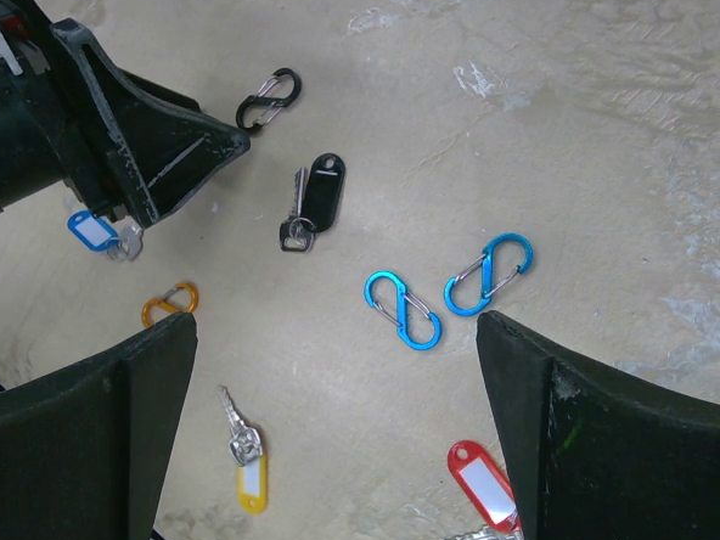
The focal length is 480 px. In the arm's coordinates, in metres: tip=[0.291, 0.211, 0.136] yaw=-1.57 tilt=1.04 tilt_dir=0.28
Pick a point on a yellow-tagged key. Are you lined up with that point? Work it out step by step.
Yellow-tagged key: at (253, 473)
Spot straight below the gripper: (432, 316)
Offset right in the image ~ -0.120 m
Offset up in the image ~ -0.100 m
Image right, in the arm's axes = (cos(yaw), sin(yaw)) = (cos(-1.57), sin(-1.57)) = (0.001, -1.000)
Image up, in the arm's axes = (-sin(yaw), cos(yaw)) = (1.000, 0.001)
Move = offset right * image right + offset up * image up = -0.120 * (0.001, -1.000) + (-0.100) * (1.000, 0.001) = (-0.100, 0.120) m
New position = tip + move = (0.291, 0.211) + (-0.100, 0.120) = (0.191, 0.331) m
Length of the move = sqrt((-0.100)**2 + 0.120**2) = 0.156 m
Lined up (within 0.02 m)? 0.156 >= 0.02, so no
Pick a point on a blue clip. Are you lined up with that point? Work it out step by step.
Blue clip: at (401, 294)
Spot straight below the gripper: (432, 316)
Offset right in the image ~ -0.017 m
Offset up in the image ~ 0.012 m
Image right, in the arm's axes = (cos(yaw), sin(yaw)) = (cos(-1.57), sin(-1.57)) = (0.001, -1.000)
Image up, in the arm's axes = (-sin(yaw), cos(yaw)) = (1.000, 0.001)
Move = offset right * image right + offset up * image up = -0.017 * (0.001, -1.000) + 0.012 * (1.000, 0.001) = (0.012, 0.017) m
New position = tip + move = (0.291, 0.211) + (0.012, 0.017) = (0.303, 0.228) m
Length of the move = sqrt(0.012**2 + 0.017**2) = 0.021 m
Lined up (within 0.02 m)? 0.021 >= 0.02, so no
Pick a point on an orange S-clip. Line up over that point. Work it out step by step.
Orange S-clip: at (162, 301)
Spot straight below the gripper: (432, 316)
Offset right in the image ~ -0.195 m
Offset up in the image ~ 0.011 m
Image right, in the arm's axes = (cos(yaw), sin(yaw)) = (cos(-1.57), sin(-1.57)) = (0.001, -1.000)
Image up, in the arm's axes = (-sin(yaw), cos(yaw)) = (1.000, 0.001)
Move = offset right * image right + offset up * image up = -0.195 * (0.001, -1.000) + 0.011 * (1.000, 0.001) = (0.011, 0.195) m
New position = tip + move = (0.291, 0.211) + (0.011, 0.195) = (0.302, 0.406) m
Length of the move = sqrt(0.011**2 + 0.195**2) = 0.195 m
Lined up before the move (within 0.02 m)? 0.195 >= 0.02, so no
